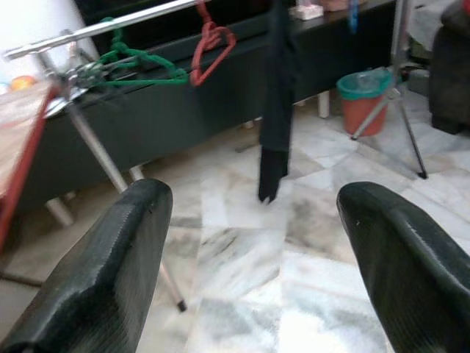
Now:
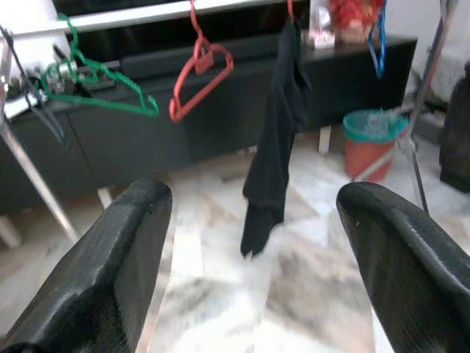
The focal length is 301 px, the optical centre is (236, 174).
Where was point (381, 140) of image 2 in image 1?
[373, 95]
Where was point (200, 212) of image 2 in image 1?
[220, 178]
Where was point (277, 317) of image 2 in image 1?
[295, 248]
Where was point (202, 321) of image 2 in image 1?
[234, 258]
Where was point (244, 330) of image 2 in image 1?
[270, 260]
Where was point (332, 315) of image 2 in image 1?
[340, 240]
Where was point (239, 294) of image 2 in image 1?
[262, 235]
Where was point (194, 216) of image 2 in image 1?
[216, 182]
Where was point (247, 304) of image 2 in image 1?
[270, 242]
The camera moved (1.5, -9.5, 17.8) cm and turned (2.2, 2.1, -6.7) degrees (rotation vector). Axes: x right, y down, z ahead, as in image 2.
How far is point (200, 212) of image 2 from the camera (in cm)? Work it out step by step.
Same point in image 1: (220, 178)
Lens distortion: small
With the camera's turn undone = (220, 178) rotated by (-2.2, -2.1, 6.7) degrees = (208, 187)
Disparity in y = 187 − 212 = -25 px
Pixels from centre = 187 − 174 = 13 px
Depth = (focal length × move down − pixels from centre × move ahead) ÷ disparity = (301 × (-9.5) − 13 × 17.8) ÷ (-25) = (-2859.5 − 231.4) ÷ (-25) = -3090.9 ÷ (-25) = 123.6 cm
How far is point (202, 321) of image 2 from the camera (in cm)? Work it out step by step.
Same point in image 1: (234, 258)
Lens distortion: small
With the camera's turn undone = (234, 258) rotated by (-2.2, -2.1, 6.7) degrees = (212, 269)
Disparity in y = 269 − 321 = -52 px
Pixels from centre = 269 − 174 = 95 px
Depth = (focal length × move down − pixels from centre × move ahead) ÷ disparity = (301 × (-9.5) − 95 × 17.8) ÷ (-52) = (-2859.5 − 1691) ÷ (-52) = -4550.5 ÷ (-52) = 87.5 cm
